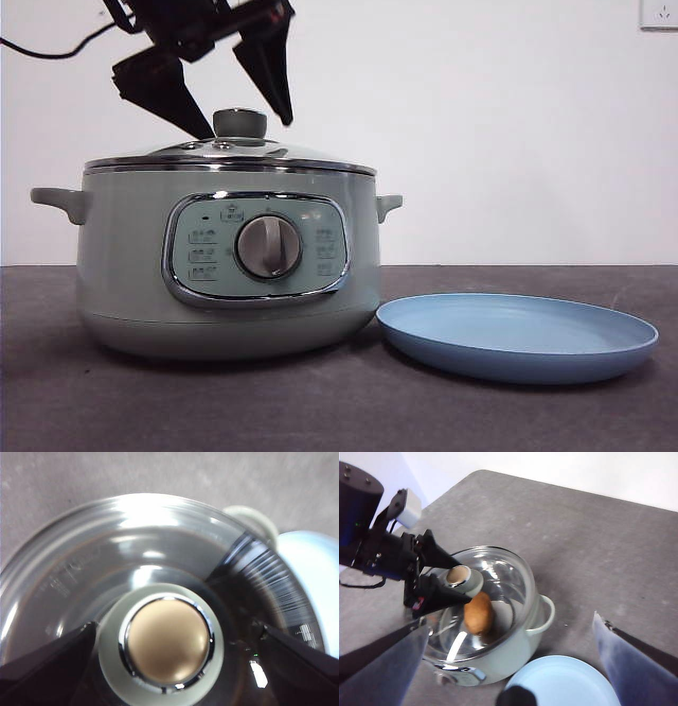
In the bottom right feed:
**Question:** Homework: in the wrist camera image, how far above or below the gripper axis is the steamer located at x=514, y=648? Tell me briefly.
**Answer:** A correction of 17 centimetres down.

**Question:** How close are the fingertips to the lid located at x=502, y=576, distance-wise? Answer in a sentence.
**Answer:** It's 37 centimetres.

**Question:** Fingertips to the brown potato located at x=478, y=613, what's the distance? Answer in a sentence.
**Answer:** Distance is 31 centimetres.

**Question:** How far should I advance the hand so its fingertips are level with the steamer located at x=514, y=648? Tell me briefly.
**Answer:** Around 20 centimetres forward.

